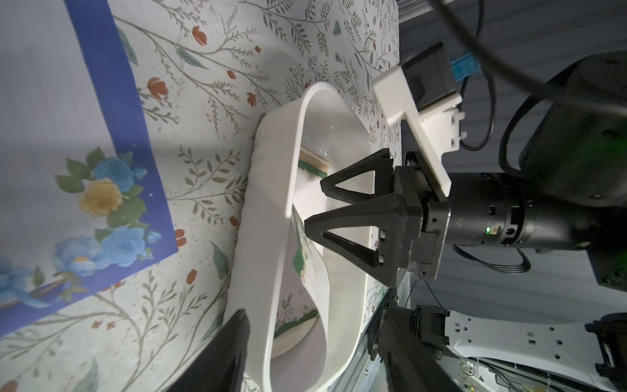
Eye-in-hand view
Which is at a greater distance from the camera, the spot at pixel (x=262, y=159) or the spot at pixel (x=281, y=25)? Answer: the spot at pixel (x=281, y=25)
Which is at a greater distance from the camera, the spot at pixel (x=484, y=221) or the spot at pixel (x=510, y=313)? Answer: the spot at pixel (x=510, y=313)
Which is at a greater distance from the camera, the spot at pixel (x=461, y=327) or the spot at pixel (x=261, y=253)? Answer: the spot at pixel (x=461, y=327)
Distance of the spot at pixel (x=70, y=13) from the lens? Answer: ~4 inches
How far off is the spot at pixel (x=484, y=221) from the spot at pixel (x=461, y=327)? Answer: ~15 inches
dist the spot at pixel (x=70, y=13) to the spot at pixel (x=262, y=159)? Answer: ~5 inches
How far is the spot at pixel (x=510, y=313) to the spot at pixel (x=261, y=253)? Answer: ~33 inches
